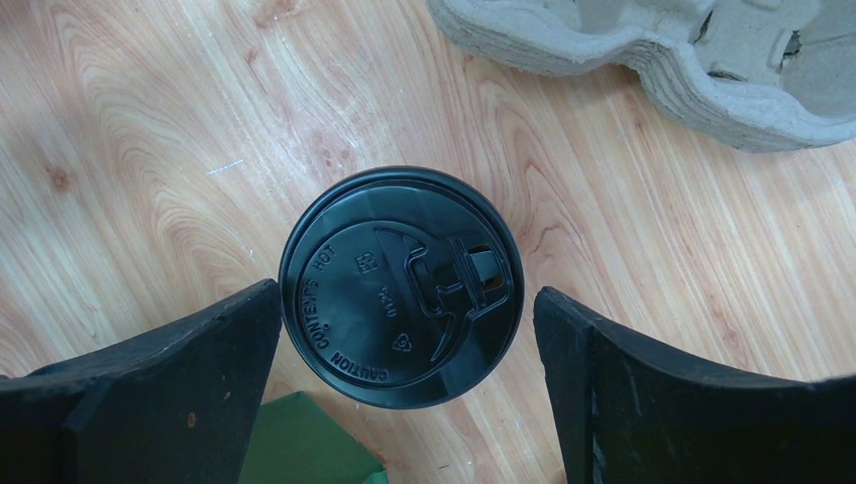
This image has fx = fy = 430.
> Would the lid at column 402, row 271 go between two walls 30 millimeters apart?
No
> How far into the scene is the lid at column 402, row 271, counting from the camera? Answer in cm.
12.9
